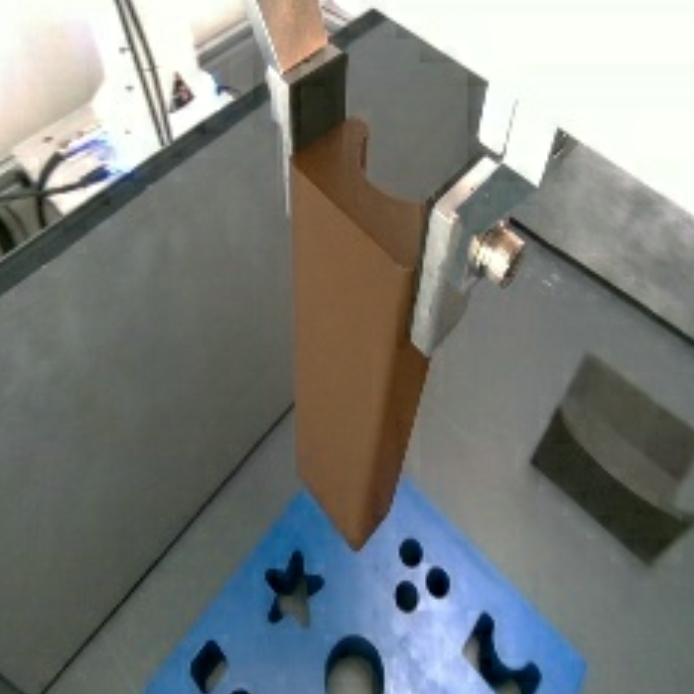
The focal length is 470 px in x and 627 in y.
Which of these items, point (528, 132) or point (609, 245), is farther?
point (609, 245)

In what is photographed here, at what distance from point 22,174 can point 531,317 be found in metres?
0.751

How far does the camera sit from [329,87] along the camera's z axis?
0.455 ft

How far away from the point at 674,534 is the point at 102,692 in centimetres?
47.3

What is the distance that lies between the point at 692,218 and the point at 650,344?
0.115m

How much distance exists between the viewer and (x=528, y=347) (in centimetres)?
53.6

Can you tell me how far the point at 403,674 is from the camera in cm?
33.2

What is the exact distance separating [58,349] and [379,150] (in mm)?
370

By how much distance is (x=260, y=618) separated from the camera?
348 mm

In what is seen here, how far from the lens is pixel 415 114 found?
58.1 cm

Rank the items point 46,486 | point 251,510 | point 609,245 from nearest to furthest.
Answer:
1. point 46,486
2. point 251,510
3. point 609,245

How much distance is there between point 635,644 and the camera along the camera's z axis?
389 millimetres

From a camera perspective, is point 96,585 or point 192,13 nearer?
point 96,585

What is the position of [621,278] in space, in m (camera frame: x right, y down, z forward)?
(0.330, -0.062, 0.563)

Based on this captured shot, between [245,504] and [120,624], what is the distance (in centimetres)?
12.7

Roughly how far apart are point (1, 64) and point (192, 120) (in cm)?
35.8

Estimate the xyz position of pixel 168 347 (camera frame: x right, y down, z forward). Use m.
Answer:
(-0.160, 0.000, 0.415)

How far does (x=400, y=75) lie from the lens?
1.860ft

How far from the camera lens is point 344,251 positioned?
0.452ft

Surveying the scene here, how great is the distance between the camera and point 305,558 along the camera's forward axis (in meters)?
0.370

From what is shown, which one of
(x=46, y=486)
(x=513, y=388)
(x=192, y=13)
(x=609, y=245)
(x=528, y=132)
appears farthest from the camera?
(x=192, y=13)

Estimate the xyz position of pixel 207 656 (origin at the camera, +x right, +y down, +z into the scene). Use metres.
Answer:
(-0.107, 0.178, 0.351)

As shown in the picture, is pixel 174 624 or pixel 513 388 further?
pixel 513 388
